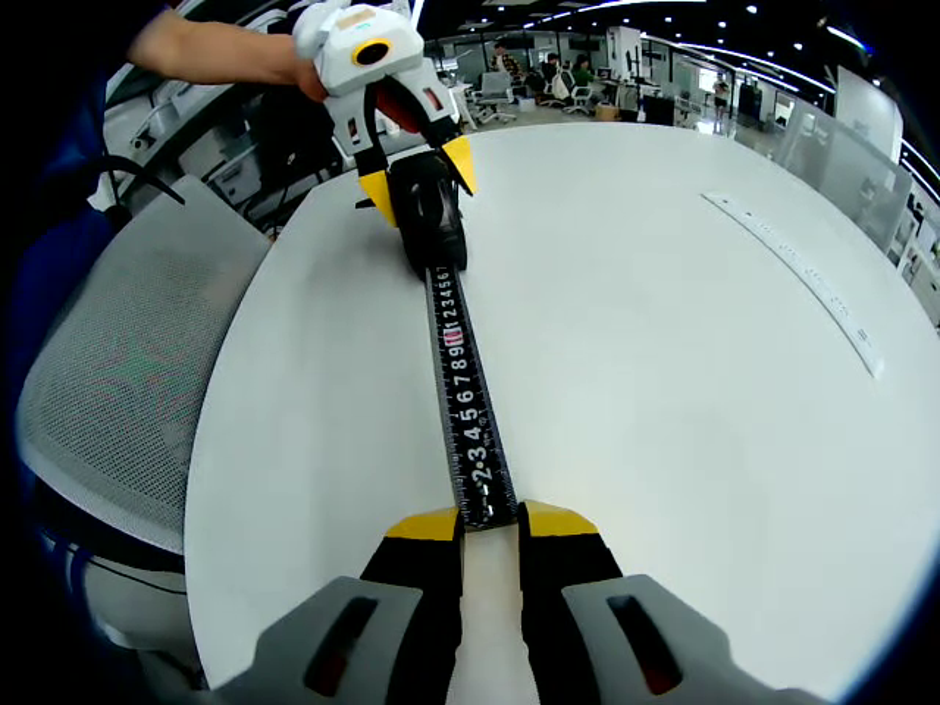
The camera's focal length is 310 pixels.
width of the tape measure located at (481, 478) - 2.3 centimeters
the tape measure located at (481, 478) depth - 12.0 centimeters
